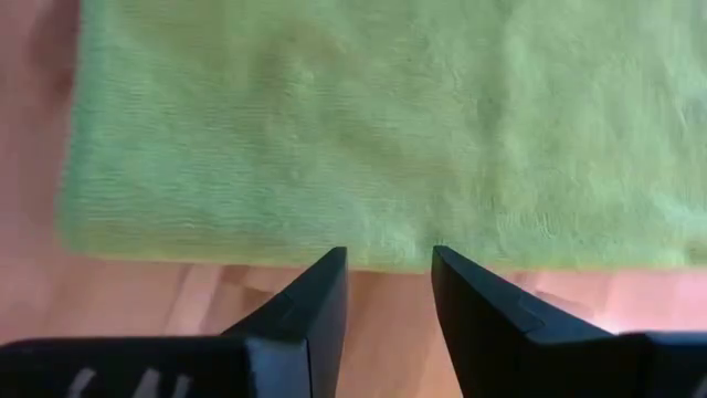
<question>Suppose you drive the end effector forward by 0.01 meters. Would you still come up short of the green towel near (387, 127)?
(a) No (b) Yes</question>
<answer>(b) Yes</answer>
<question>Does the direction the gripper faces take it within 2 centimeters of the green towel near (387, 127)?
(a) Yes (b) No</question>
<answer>(b) No</answer>
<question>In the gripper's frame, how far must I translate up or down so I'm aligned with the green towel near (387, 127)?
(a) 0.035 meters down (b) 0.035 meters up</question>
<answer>(b) 0.035 meters up</answer>
